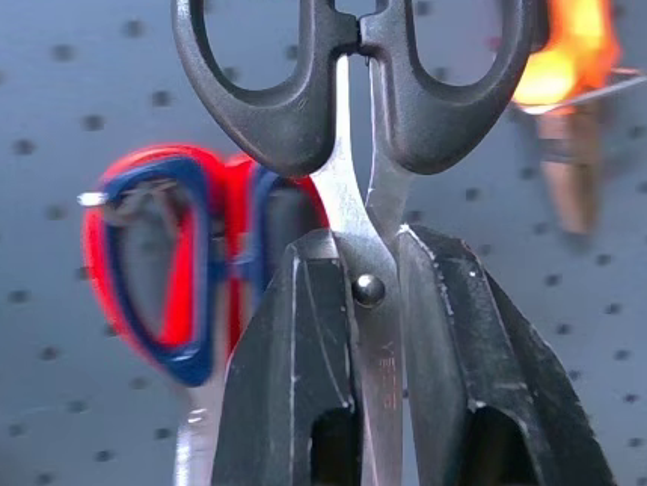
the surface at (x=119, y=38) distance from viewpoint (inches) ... 7.9
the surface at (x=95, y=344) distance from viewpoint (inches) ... 9.3
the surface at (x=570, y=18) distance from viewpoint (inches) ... 7.9
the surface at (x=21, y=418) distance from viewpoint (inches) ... 9.6
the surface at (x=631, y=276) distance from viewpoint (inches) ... 10.6
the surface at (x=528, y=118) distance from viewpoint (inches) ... 9.1
